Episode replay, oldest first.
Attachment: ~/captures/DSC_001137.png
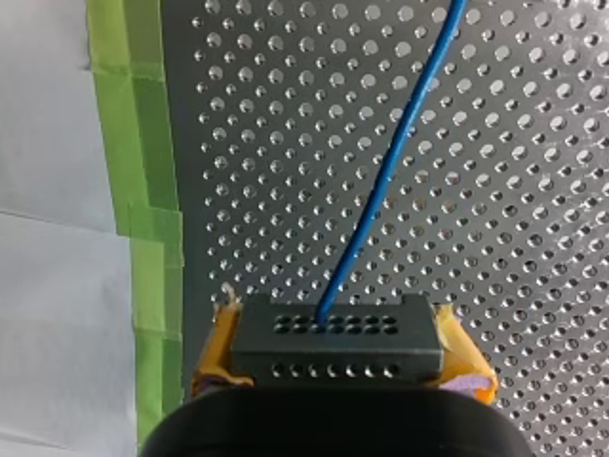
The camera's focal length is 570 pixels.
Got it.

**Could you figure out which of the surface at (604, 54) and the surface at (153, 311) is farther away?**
The surface at (153, 311)

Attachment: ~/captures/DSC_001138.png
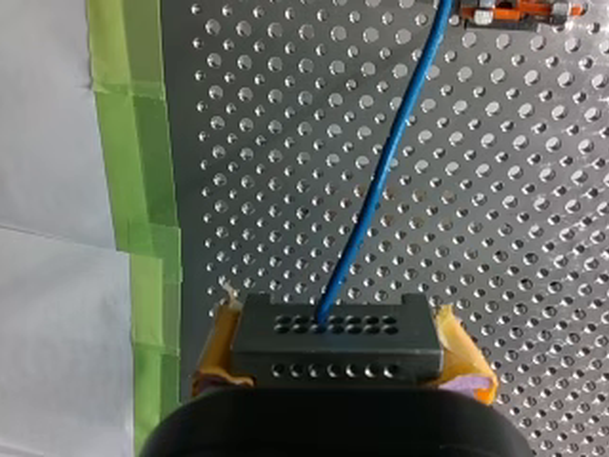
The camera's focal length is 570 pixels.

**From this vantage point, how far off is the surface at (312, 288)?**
42.9 centimetres

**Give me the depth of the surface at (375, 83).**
36.6 centimetres

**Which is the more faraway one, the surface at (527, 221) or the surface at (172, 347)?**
The surface at (172, 347)

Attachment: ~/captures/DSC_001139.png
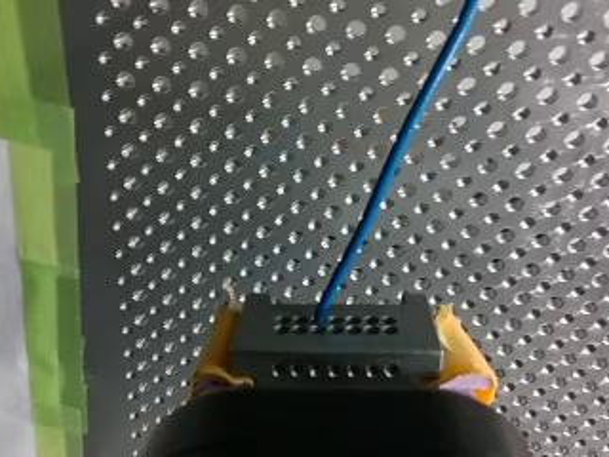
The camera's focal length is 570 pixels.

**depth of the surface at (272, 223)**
34.3 centimetres

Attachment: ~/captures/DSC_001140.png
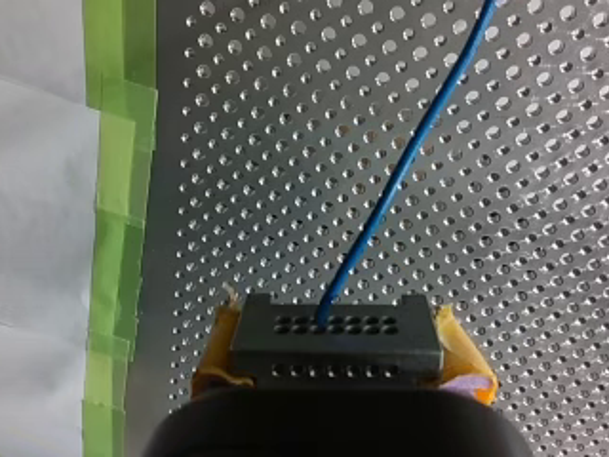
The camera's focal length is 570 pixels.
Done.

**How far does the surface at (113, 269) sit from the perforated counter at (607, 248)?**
38.8 centimetres

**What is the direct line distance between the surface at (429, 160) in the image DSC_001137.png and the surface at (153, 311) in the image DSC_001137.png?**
24.7 centimetres

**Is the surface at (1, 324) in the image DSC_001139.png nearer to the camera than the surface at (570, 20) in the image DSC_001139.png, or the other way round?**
The surface at (570, 20) in the image DSC_001139.png

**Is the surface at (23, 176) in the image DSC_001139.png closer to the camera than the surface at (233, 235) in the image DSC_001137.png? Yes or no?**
Yes

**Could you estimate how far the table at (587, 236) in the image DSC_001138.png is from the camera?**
38.0 centimetres

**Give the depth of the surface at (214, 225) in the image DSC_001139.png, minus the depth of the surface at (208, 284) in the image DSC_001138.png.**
-9.3 centimetres

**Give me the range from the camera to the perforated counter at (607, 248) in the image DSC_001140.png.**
40.7 centimetres

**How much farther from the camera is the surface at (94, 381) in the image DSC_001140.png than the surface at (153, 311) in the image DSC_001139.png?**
16.6 centimetres

